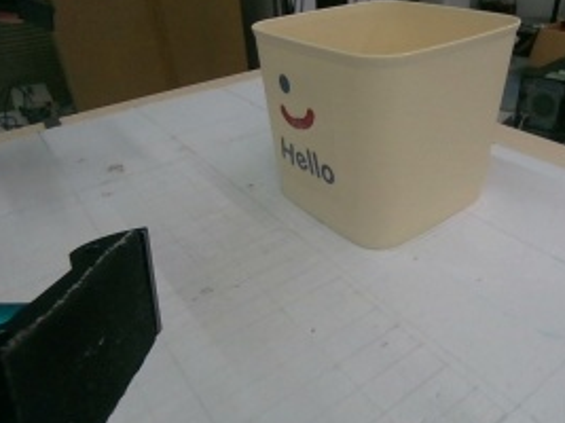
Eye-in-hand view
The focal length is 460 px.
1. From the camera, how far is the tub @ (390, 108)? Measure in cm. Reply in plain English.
Relative to the camera, the tub @ (390, 108) sits at a depth of 27.8 cm.
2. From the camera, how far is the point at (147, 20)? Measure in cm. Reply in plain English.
Relative to the camera, the point at (147, 20) sits at a depth of 177.1 cm.
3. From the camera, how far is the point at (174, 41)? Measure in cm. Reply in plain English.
Relative to the camera, the point at (174, 41) sits at a depth of 184.8 cm.
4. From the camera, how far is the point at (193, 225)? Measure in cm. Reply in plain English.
Relative to the camera, the point at (193, 225) sits at a depth of 39.5 cm.
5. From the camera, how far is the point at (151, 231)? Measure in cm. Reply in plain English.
Relative to the camera, the point at (151, 231) sits at a depth of 39.4 cm.
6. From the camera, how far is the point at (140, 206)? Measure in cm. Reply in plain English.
Relative to the camera, the point at (140, 206) sits at a depth of 43.3 cm.
